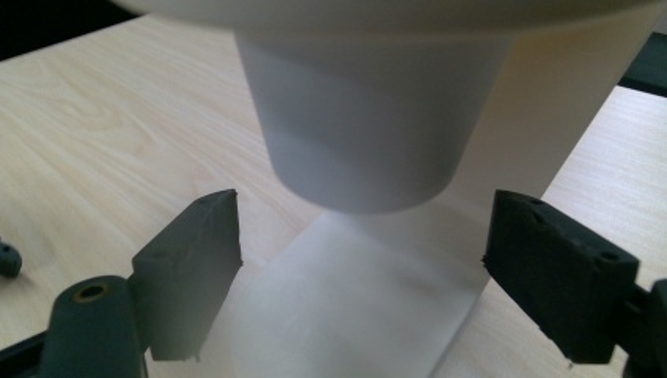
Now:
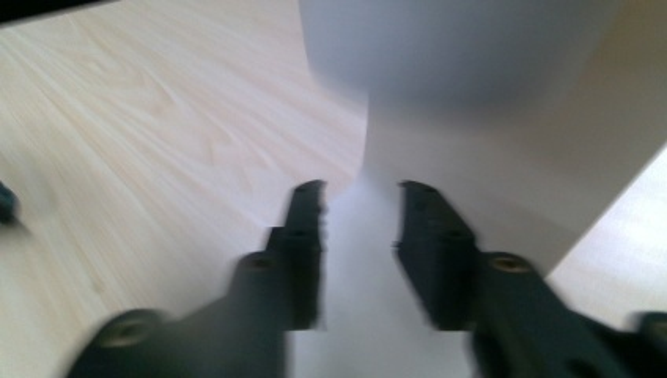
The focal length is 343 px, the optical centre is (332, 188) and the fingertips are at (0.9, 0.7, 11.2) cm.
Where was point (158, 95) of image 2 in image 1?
[137, 134]
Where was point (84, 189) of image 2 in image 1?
[78, 235]
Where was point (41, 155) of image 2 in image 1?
[32, 205]
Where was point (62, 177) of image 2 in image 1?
[55, 225]
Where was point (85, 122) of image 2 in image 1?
[70, 167]
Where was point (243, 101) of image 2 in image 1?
[219, 135]
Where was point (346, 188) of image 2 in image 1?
[317, 216]
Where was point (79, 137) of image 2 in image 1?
[66, 184]
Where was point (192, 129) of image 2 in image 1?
[174, 167]
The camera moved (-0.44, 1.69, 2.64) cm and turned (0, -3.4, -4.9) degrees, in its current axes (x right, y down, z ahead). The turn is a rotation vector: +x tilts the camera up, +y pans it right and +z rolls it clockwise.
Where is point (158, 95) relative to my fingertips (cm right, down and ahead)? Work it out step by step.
In image 1: (137, 134)
Lens distortion: small
With the camera's turn undone = (137, 134) rotated by (0, 3.4, 4.9) degrees = (168, 121)
Disparity in y = 121 - 95 = 26 px
Pixels from centre = 121 - 188 = -67 px
Depth = (focal length * move down - pixels from centre * move ahead) / disparity = (343 * 1.69 - (-67) * 2.64) / 26 = (579.67 - (-176.88)) / 26 = 756.55 / 26 = 29.1 cm
Right of the camera ~ -14.9 cm
Down from the camera ~ -8.0 cm
From the fingertips = (right, down, depth) - fingertips = (-14.9, -8.0, 29.1) - (0.9, 0.7, 11.2) = (-15.8, -8.7, 17.9) cm
Would the fingertips close on that exact spot? no
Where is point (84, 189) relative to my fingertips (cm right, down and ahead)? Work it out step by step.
In image 1: (78, 235)
Lens distortion: small
With the camera's turn undone = (78, 235) rotated by (0, 3.4, 4.9) degrees = (105, 213)
Disparity in y = 213 - 189 = 24 px
Pixels from centre = 213 - 188 = 25 px
Depth = (focal length * move down - pixels from centre * move ahead) / disparity = (343 * 1.69 - 25 * 2.64) / 24 = (579.67 - 66) / 24 = 513.67 / 24 = 21.4 cm
Right of the camera ~ -15.7 cm
Down from the camera ~ 0.1 cm
From the fingertips = (right, down, depth) - fingertips = (-15.7, 0.1, 21.4) - (0.9, 0.7, 11.2) = (-16.6, -0.6, 10.2) cm
Would the fingertips close on that exact spot? no
